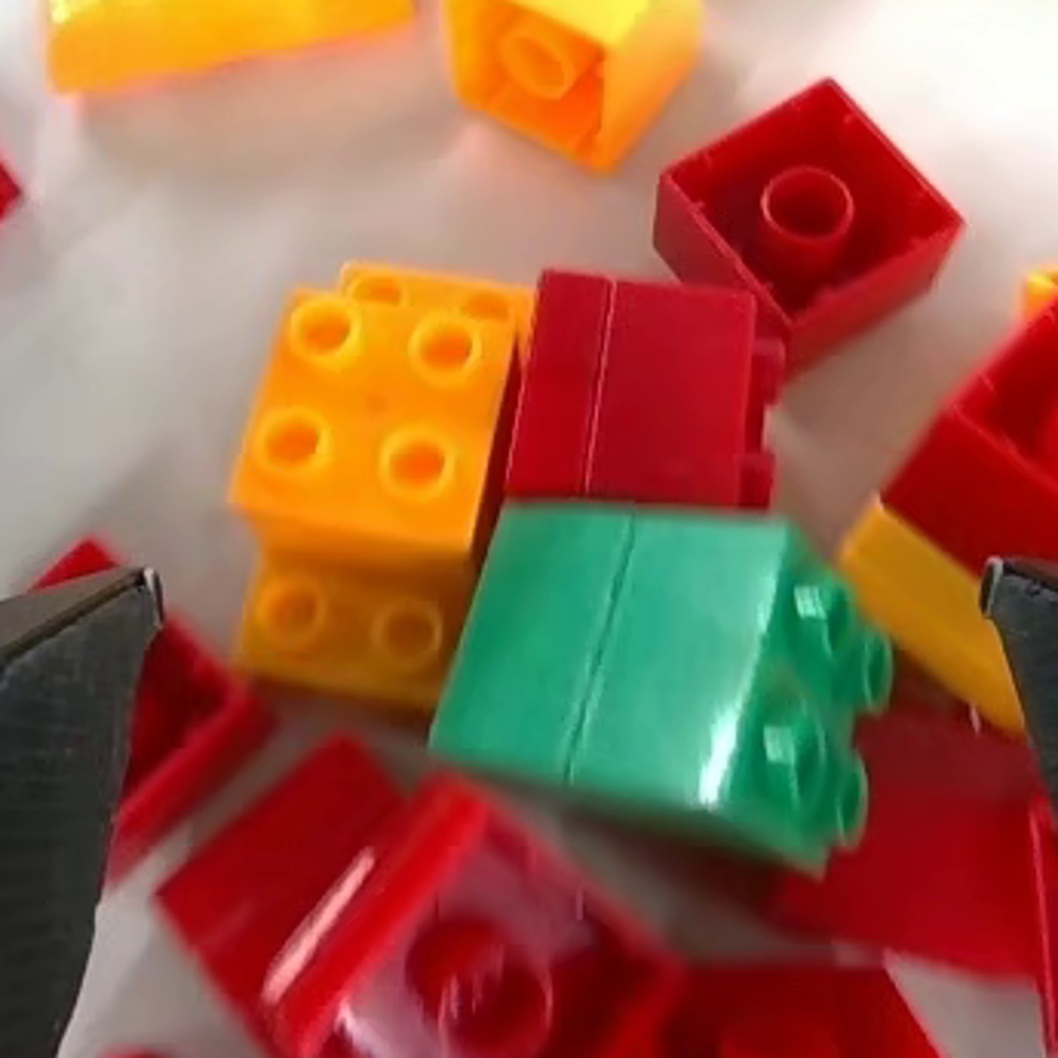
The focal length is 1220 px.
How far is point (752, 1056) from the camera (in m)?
0.12
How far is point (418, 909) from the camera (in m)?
0.11
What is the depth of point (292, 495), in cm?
13.6
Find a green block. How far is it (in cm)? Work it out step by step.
Position in the image: (676, 670)
Endpoints: (475, 600), (858, 712)
Span in pixels = √((858 − 475)² + (712 − 600)²) = 399 px
True span ≈ 4.1 cm
Distance from the camera = focal length × true span / span in pixels = 1220 × 4.1 / 399 = 12.5 cm
